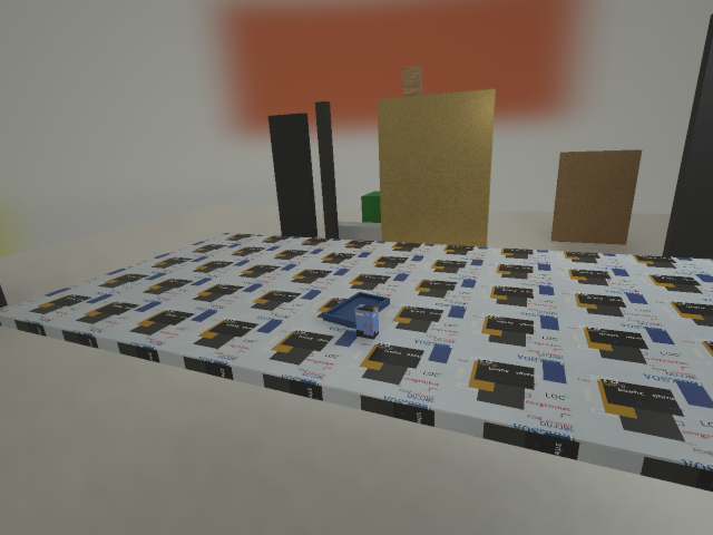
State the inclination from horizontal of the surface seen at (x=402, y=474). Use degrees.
0
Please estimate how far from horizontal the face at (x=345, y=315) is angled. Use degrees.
6
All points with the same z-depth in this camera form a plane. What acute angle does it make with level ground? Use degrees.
72
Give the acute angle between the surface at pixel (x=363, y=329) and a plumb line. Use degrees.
0
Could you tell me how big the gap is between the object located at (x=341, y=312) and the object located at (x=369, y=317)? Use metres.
0.015
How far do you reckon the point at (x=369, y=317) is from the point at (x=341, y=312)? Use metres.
0.126
